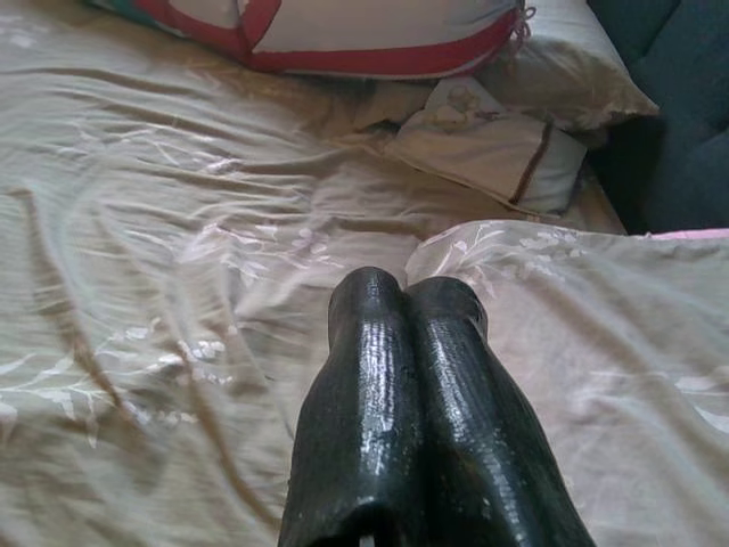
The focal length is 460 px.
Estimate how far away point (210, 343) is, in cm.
40.9
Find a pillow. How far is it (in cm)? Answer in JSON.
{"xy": [567, 79], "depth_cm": 68.8}
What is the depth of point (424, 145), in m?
0.696
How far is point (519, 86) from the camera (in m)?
0.693
